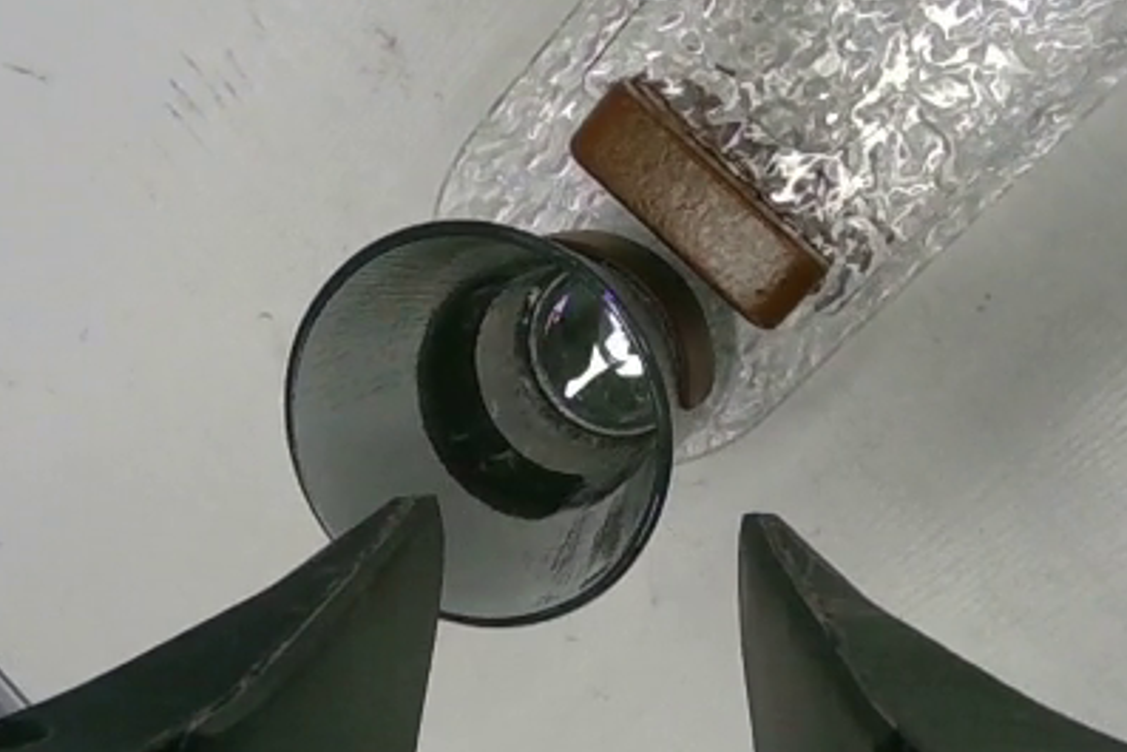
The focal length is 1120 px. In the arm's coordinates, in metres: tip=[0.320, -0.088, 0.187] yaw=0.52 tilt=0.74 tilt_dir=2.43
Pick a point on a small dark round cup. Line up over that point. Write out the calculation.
Small dark round cup: at (481, 421)
Going straight down, the gripper lands at: (791, 350)
Gap right in the image ~ -0.069 m
Gap up in the image ~ -0.014 m
Image right, in the arm's axes = (cos(yaw), sin(yaw)) = (cos(0.52), sin(0.52)) = (0.868, 0.497)
Image up, in the arm's axes = (-sin(yaw), cos(yaw)) = (-0.497, 0.868)
Move = gap right * image right + gap up * image up = -0.069 * (0.868, 0.497) + (-0.014) * (-0.497, 0.868) = (-0.053, -0.046) m
Goal = tip + move = (0.320, -0.088) + (-0.053, -0.046) = (0.267, -0.134) m
Length of the move = sqrt((-0.053)**2 + (-0.046)**2) = 0.070 m
Lined up to begin with (within 0.02 m)? 0.070 >= 0.02, so no
